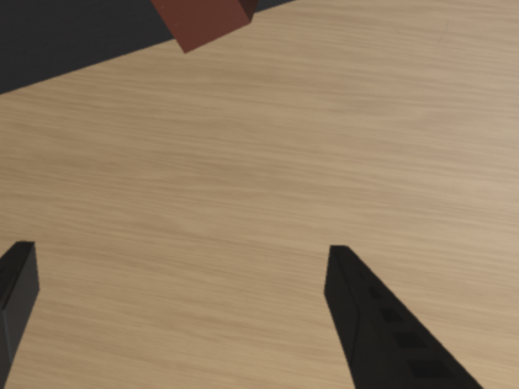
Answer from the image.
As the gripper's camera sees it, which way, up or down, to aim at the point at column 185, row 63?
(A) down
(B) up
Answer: (B)
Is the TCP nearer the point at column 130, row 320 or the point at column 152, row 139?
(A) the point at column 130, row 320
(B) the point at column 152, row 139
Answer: (B)
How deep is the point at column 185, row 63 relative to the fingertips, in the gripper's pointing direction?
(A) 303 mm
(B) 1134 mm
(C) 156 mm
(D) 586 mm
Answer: (C)
